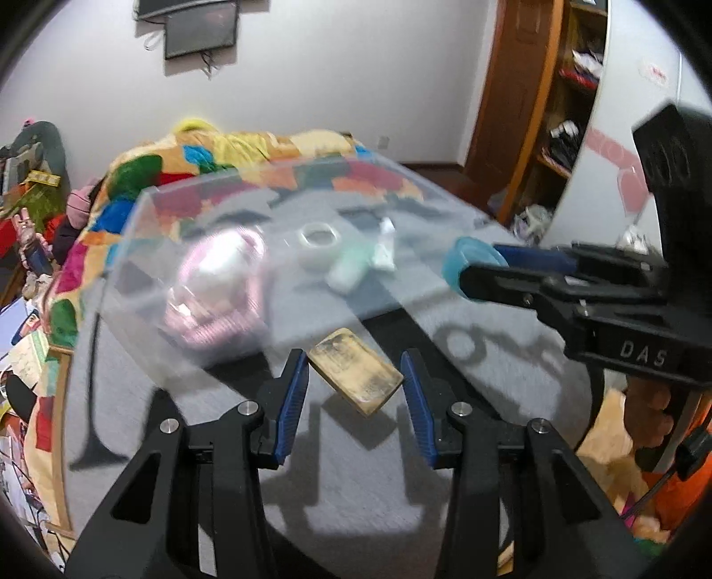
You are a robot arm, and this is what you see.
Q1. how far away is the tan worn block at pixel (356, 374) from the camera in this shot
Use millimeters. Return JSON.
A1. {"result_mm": 117}

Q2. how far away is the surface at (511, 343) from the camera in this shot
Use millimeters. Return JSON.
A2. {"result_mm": 193}

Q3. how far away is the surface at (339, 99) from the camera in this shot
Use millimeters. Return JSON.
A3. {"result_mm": 1471}

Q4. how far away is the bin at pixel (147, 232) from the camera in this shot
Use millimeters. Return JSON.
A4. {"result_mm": 175}

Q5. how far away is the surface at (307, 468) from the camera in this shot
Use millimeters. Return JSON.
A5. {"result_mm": 121}

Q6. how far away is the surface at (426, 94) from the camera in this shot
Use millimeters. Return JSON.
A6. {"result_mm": 1664}

